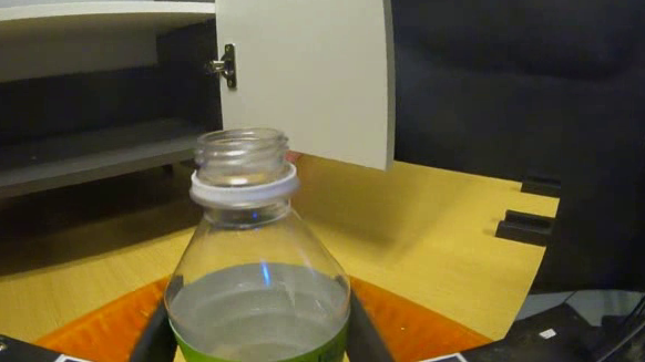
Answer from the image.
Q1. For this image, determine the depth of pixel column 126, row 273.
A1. 15.1 inches.

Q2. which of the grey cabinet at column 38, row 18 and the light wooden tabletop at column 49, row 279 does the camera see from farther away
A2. The light wooden tabletop.

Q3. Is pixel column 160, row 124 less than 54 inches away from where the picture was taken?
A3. Yep.

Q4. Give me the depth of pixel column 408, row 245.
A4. 18.1 inches.

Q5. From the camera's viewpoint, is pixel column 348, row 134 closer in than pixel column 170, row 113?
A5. Yep.

